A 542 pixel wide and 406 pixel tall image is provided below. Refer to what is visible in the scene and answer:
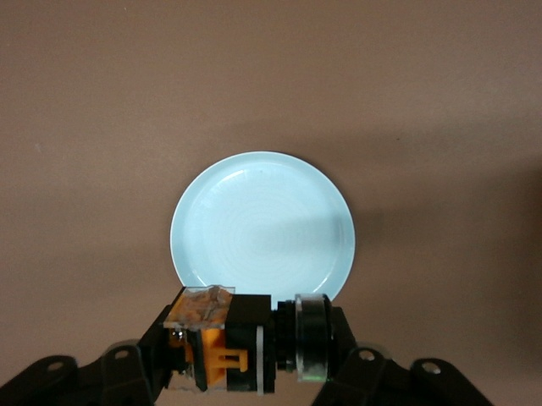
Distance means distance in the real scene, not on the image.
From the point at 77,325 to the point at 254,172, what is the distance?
26.5 centimetres

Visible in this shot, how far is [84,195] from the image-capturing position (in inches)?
13.43

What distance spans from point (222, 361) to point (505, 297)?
357 millimetres

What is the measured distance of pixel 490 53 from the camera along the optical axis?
31.1cm

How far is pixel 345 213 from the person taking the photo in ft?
1.063

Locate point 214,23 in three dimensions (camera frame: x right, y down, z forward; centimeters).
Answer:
(-5.6, -17.5, 31.1)

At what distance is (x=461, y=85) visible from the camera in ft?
1.039

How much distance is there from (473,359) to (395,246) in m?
0.164

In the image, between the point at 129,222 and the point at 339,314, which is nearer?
the point at 339,314

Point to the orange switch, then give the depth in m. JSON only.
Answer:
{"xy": [225, 352], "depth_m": 0.123}

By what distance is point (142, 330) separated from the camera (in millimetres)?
366

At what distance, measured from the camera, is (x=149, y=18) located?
311 millimetres

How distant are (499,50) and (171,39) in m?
0.314

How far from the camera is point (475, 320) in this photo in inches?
14.08

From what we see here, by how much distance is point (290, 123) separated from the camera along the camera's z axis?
1.068ft

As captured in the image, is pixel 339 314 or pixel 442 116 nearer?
pixel 339 314

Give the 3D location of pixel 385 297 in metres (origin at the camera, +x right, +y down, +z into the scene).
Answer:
(0.121, 0.098, 0.355)

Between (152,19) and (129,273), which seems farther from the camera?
(129,273)
